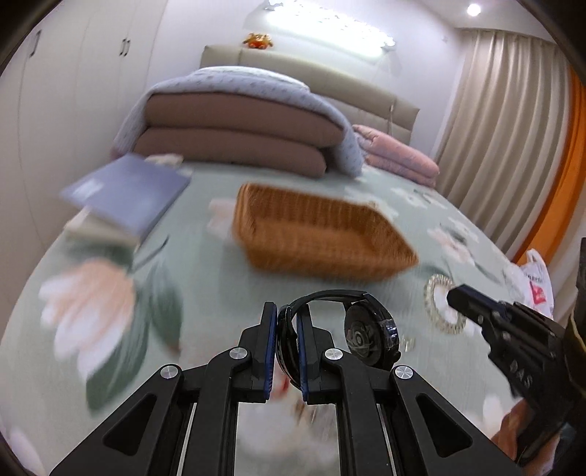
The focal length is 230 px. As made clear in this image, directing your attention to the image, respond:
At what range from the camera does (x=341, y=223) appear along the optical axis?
0.441m

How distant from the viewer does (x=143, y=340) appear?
183 millimetres

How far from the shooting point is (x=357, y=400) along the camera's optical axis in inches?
2.13

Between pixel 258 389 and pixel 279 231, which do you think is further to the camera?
pixel 279 231

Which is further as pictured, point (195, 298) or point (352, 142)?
point (352, 142)

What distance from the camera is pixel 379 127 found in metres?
1.601

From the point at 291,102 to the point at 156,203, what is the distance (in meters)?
0.484

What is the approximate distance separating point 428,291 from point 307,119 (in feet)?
1.883

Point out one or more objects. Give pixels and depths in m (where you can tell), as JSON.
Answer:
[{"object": "floral bedspread", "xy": [204, 285], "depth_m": 0.265}, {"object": "black watch", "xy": [370, 338]}]

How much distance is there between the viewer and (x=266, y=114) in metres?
0.567

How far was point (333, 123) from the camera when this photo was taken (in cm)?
63.8

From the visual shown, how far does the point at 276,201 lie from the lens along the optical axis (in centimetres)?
40.1

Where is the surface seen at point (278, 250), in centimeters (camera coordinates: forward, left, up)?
(25.4, 1.1, 0.0)

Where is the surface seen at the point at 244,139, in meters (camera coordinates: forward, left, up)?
(0.590, 0.126, 0.321)

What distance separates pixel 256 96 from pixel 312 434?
0.730m

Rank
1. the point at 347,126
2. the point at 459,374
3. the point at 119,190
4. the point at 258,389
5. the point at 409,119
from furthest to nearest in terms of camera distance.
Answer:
the point at 409,119 > the point at 347,126 > the point at 119,190 > the point at 459,374 > the point at 258,389

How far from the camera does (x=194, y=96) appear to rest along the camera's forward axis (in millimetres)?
480

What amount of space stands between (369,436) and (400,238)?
1.237 ft
